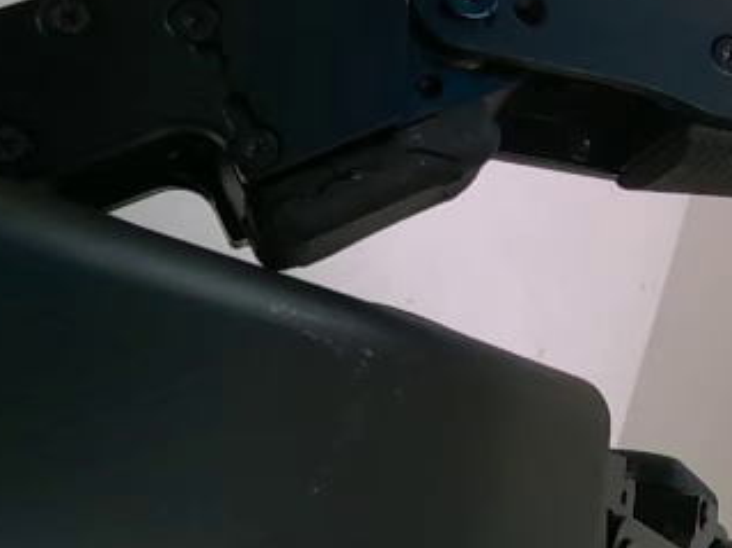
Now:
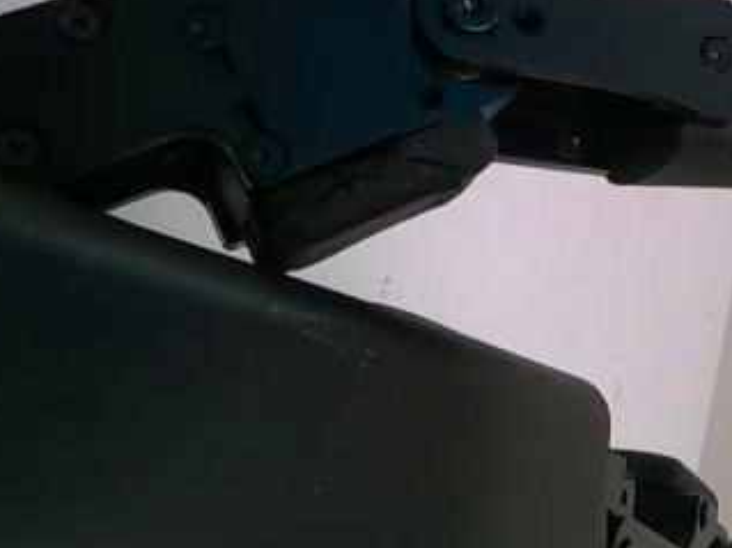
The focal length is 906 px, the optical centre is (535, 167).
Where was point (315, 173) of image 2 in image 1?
on the gripper
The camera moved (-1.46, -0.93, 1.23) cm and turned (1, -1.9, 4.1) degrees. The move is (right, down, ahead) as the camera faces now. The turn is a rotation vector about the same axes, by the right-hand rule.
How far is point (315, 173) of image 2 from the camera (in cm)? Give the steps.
Match in image 1: it moves with the camera, so can't triangulate
Depth by eye ~ 8.1 cm
